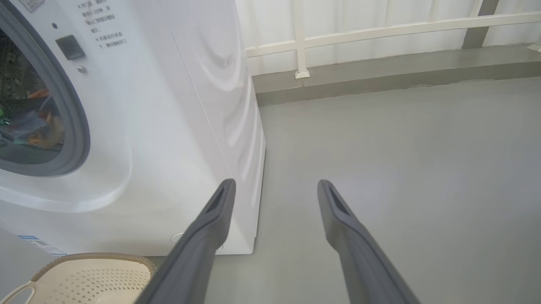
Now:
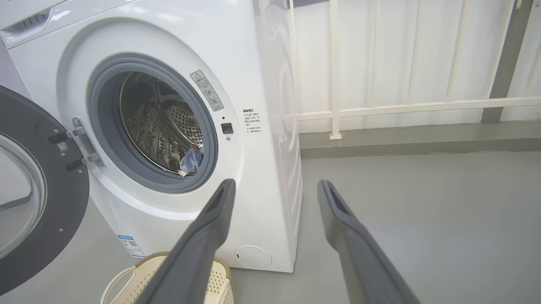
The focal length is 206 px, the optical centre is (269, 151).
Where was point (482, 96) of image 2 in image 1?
[469, 13]
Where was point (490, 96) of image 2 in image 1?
[479, 13]
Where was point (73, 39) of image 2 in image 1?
out of view
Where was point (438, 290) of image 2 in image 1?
[430, 253]
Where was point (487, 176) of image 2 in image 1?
[472, 108]
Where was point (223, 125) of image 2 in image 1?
[61, 42]
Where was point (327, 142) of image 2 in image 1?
[293, 82]
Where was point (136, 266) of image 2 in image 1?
[33, 280]
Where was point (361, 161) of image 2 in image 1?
[333, 101]
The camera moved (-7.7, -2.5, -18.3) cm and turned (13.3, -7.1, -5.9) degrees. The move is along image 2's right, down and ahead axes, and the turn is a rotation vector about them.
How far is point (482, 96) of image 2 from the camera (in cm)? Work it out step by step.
Same point in image 1: (469, 13)
Lens distortion: too large to triangulate
Estimated depth ≈ 100.5 cm
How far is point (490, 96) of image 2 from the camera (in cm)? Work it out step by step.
Same point in image 1: (479, 13)
Lens distortion: too large to triangulate
Estimated depth ≈ 99.3 cm
